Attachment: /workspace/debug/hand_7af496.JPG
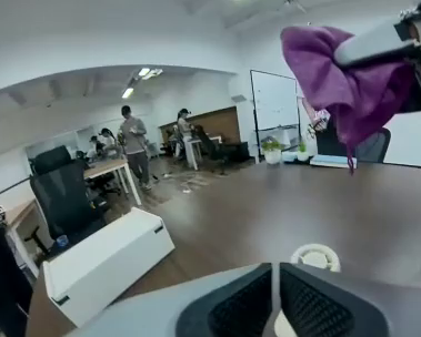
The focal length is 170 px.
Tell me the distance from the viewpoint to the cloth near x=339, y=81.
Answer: around 0.4ft
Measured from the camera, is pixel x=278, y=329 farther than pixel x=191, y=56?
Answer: no
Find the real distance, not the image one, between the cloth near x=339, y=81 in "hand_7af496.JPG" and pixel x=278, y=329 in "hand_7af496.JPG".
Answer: around 0.9ft
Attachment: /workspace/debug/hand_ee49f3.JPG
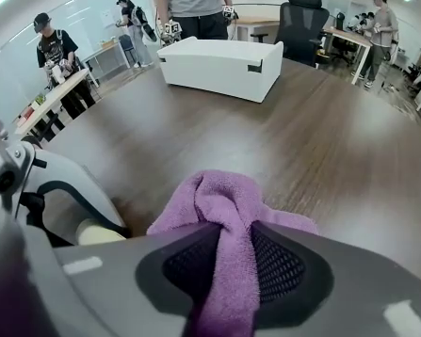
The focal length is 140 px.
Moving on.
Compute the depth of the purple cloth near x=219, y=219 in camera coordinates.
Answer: around 0.3ft
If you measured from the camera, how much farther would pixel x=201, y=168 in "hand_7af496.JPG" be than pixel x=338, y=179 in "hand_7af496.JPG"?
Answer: around 12.3ft
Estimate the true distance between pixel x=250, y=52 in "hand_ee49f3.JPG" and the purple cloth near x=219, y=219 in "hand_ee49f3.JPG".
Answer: around 0.8ft
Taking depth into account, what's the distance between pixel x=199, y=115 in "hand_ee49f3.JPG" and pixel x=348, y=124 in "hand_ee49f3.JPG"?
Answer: around 0.9ft
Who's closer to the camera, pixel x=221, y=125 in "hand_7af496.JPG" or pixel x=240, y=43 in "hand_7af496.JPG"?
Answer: pixel x=240, y=43 in "hand_7af496.JPG"
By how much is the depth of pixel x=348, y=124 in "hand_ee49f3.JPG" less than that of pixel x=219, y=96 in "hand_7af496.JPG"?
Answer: 13.7ft
